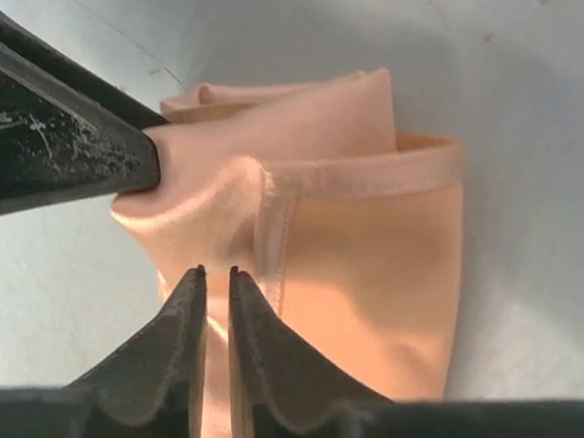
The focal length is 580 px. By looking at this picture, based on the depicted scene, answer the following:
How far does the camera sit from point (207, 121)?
0.501 feet

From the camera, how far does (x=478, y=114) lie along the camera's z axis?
0.147 m

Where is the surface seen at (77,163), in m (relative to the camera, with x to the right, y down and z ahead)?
(-0.055, -0.014, 0.142)

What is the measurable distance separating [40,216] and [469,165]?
199mm

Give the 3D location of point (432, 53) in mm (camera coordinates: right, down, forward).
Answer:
(35, -42, 151)

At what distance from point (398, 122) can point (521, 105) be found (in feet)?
0.100

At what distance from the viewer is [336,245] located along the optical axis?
150mm

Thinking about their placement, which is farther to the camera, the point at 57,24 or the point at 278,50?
the point at 57,24

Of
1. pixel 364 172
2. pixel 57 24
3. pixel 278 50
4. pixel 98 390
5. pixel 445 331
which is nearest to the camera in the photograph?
pixel 98 390

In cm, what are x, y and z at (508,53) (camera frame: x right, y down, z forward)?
(5.0, -3.9, 14.1)

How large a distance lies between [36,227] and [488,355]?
8.18 inches

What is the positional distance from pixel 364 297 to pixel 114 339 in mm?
138

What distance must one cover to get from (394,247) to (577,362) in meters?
0.050

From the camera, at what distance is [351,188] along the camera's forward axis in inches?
5.32

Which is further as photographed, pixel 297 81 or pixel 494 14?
pixel 297 81

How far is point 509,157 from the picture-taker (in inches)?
5.71

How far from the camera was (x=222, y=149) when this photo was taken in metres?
0.146

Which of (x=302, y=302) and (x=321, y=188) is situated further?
(x=302, y=302)

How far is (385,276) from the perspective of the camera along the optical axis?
15.2 centimetres

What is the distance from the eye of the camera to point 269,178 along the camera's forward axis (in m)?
0.138

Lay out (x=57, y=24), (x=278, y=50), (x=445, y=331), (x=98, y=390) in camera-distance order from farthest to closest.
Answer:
(x=57, y=24)
(x=278, y=50)
(x=445, y=331)
(x=98, y=390)

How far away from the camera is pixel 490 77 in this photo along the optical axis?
14.4 centimetres

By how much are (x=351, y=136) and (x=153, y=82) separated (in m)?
0.093
